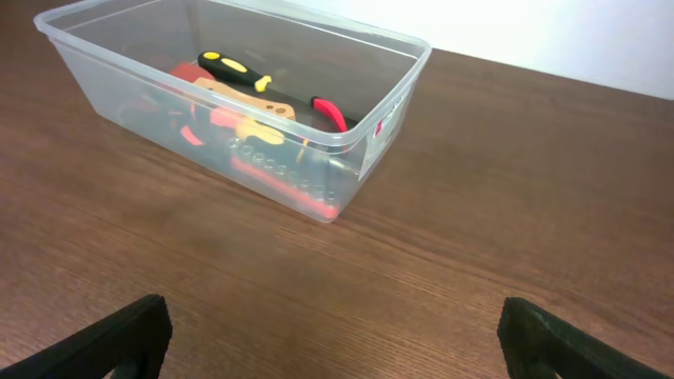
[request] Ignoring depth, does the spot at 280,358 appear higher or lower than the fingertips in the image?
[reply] Lower.
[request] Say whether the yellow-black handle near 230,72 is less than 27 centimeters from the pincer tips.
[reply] No.
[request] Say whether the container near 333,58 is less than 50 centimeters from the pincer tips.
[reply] Yes.
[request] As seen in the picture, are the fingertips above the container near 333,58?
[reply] No.
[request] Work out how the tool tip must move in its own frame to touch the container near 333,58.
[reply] 0.3 centimeters left, 4.5 centimeters up and 32.8 centimeters forward.
